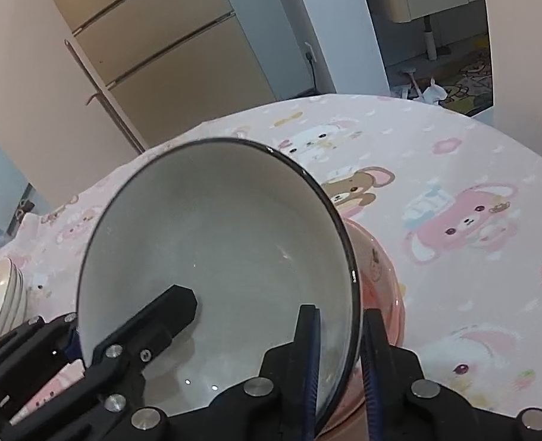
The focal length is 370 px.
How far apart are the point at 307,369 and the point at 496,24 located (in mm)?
465

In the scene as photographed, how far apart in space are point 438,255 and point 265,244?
136 mm

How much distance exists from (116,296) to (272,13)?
1.780 meters

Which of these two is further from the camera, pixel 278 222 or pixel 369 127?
pixel 369 127

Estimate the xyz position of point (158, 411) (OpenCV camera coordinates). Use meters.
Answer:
(-0.027, 0.043, 0.073)

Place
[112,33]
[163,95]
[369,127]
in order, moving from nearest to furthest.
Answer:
[369,127], [112,33], [163,95]

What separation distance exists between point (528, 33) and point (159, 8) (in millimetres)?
1116

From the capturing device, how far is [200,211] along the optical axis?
0.151 metres

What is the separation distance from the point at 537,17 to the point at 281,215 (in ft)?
1.224

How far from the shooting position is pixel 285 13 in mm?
1593

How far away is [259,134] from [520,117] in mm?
349

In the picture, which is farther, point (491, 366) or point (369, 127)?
point (369, 127)

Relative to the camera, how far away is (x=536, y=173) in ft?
0.732

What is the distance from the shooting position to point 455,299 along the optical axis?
0.195 m

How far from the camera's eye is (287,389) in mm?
81

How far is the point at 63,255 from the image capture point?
44.6 centimetres

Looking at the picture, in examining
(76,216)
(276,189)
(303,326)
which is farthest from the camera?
(76,216)

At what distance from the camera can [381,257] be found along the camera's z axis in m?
0.156

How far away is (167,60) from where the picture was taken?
1164mm

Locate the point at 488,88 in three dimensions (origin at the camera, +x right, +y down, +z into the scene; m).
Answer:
(0.995, -0.634, 1.410)

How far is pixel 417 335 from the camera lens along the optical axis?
19.2 centimetres

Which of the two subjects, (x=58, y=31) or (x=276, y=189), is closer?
(x=276, y=189)

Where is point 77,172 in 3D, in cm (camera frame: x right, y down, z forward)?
(-110.2, -26.2, 184.2)
